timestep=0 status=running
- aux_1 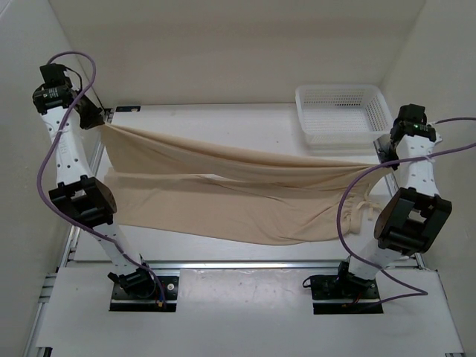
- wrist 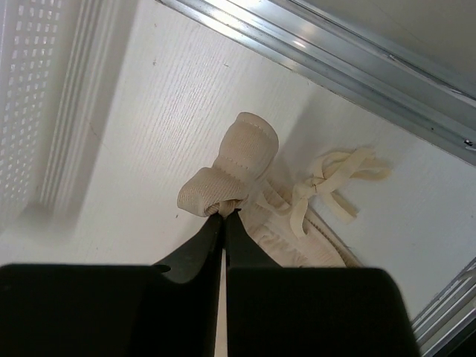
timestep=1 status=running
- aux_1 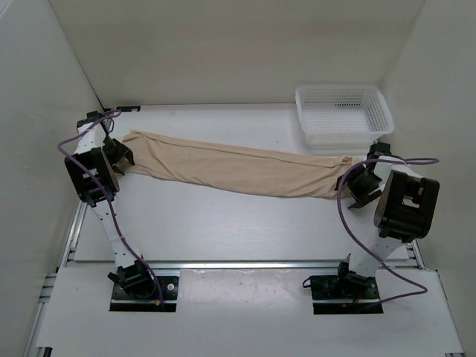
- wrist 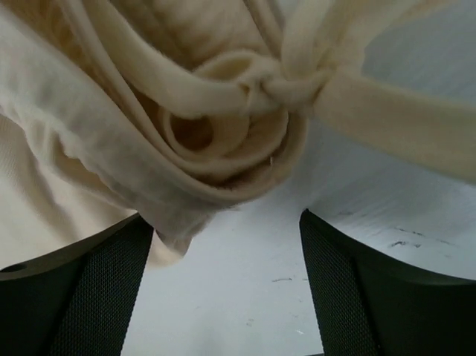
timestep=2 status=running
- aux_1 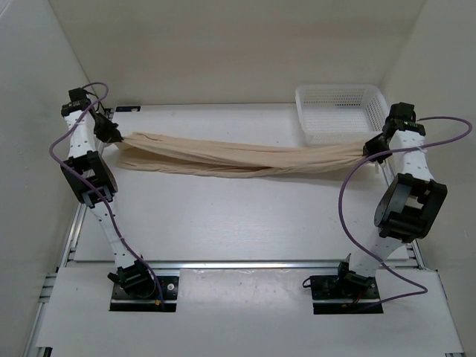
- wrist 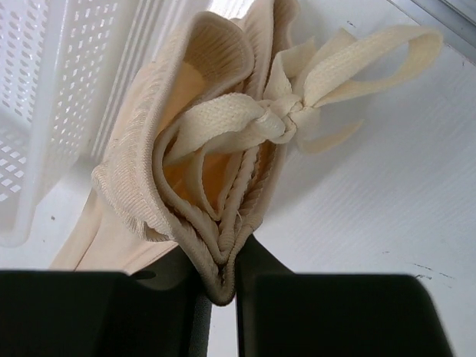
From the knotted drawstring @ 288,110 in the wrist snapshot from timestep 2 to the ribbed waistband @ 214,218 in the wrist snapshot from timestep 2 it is 5.4 centimeters.
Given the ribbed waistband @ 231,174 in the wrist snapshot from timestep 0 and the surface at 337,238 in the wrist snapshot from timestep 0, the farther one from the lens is the surface at 337,238 in the wrist snapshot from timestep 0.
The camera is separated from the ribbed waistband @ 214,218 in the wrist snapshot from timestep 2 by 10.6 centimeters.
